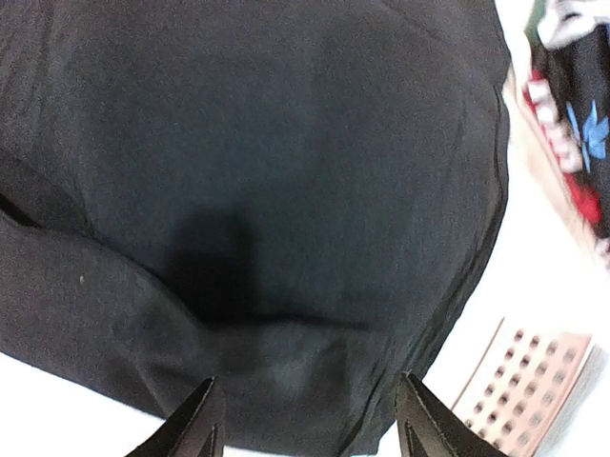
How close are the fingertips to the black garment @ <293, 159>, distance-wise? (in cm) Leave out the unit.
10.6
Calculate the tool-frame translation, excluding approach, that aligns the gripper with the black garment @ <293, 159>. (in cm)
0.7 to the left, 5.2 up
